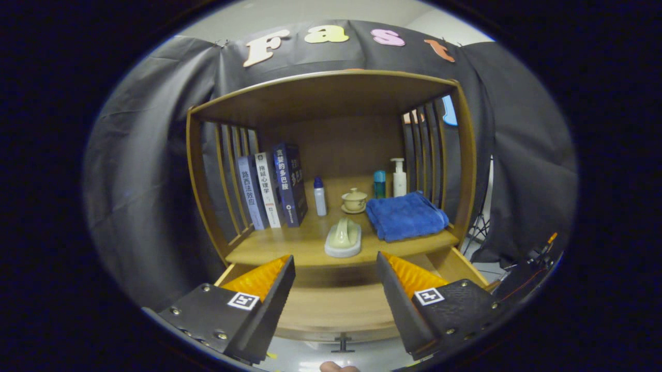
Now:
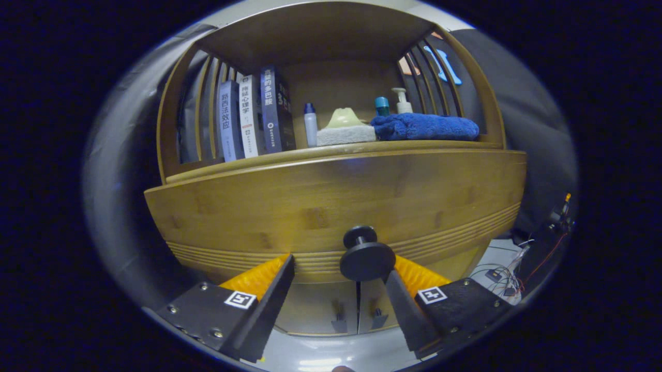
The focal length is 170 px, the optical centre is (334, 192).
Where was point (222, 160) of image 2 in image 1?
[253, 229]
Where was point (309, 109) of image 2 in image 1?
[318, 184]
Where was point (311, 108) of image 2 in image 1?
[319, 183]
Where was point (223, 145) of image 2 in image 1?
[251, 217]
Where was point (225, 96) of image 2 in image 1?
[245, 174]
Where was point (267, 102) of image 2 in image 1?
[283, 187]
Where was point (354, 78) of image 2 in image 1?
[357, 141]
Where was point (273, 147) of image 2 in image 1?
[292, 223]
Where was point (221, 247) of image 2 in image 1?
hidden
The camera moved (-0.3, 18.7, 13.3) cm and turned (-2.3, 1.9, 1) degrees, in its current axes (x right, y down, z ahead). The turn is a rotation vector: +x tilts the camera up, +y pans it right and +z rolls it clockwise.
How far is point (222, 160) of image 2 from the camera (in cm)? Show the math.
Same point in image 1: (253, 229)
Lens distortion: too large to triangulate
Estimated depth ≈ 31.0 cm
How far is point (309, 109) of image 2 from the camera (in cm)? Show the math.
Same point in image 1: (318, 184)
Lens distortion: too large to triangulate
Estimated depth ≈ 36.8 cm
